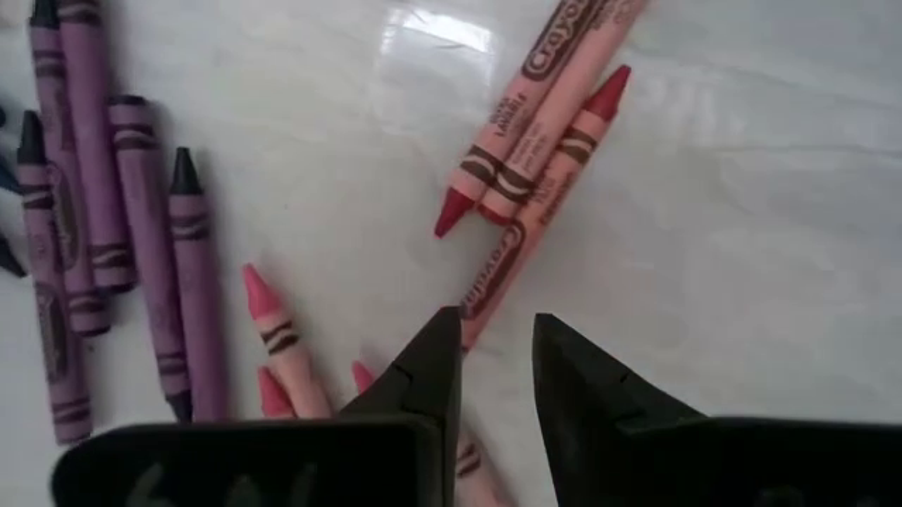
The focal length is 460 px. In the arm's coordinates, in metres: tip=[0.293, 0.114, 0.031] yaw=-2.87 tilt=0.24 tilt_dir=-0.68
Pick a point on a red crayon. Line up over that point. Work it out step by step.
Red crayon: at (587, 131)
Where the gripper would land: (498, 321)
Offset right in the picture ≈ 0.019 m
Offset up in the picture ≈ 0.048 m
Picture right, in the arm's axes = (cos(yaw), sin(yaw)) = (cos(-2.87), sin(-2.87)) = (-0.963, -0.268)
Picture up, in the arm's axes = (-sin(yaw), cos(yaw)) = (0.268, -0.963)
Move = offset right · picture right + offset up · picture up = 0.019 · (-0.963, -0.268) + 0.048 · (0.268, -0.963) = (-0.005, -0.051) m
Target = tip + move = (0.293, 0.114) + (-0.005, -0.051) = (0.288, 0.063) m
Distance to move = √((-0.005)² + (-0.051)²) = 0.051 m
Lined up to begin with (within 0.02 m)? 0.051 ≥ 0.02, so no
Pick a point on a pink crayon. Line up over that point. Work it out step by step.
Pink crayon: at (512, 189)
Where the gripper would land: (498, 321)
Offset right in the picture ≈ 0.003 m
Offset up in the picture ≈ 0.034 m
Picture right, in the arm's axes = (cos(yaw), sin(yaw)) = (cos(-2.87), sin(-2.87)) = (-0.963, -0.268)
Picture up, in the arm's axes = (-sin(yaw), cos(yaw)) = (0.268, -0.963)
Move = offset right · picture right + offset up · picture up = 0.003 · (-0.963, -0.268) + 0.034 · (0.268, -0.963) = (0.006, -0.034) m
Target = tip + move = (0.293, 0.114) + (0.006, -0.034) = (0.299, 0.080) m
Distance to move = √(0.006² + (-0.034)²) = 0.035 m
Lined up to begin with (within 0.02 m)? 0.035 ≥ 0.02, so no
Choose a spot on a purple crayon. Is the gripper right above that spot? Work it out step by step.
Purple crayon: at (136, 145)
Where the gripper would land: (498, 321)
Offset right in the picture ≈ -0.094 m
Offset up in the picture ≈ 0.045 m
Picture right, in the arm's axes = (cos(yaw), sin(yaw)) = (cos(-2.87), sin(-2.87)) = (-0.963, -0.268)
Picture up, in the arm's axes = (-sin(yaw), cos(yaw)) = (0.268, -0.963)
Move = offset right · picture right + offset up · picture up = -0.094 · (-0.963, -0.268) + 0.045 · (0.268, -0.963) = (0.103, -0.018) m
Target = tip + move = (0.293, 0.114) + (0.103, -0.018) = (0.396, 0.096) m
Distance to move = √(0.103² + (-0.018)²) = 0.105 m
Lined up (within 0.02 m)? 0.105 ≥ 0.02, so no
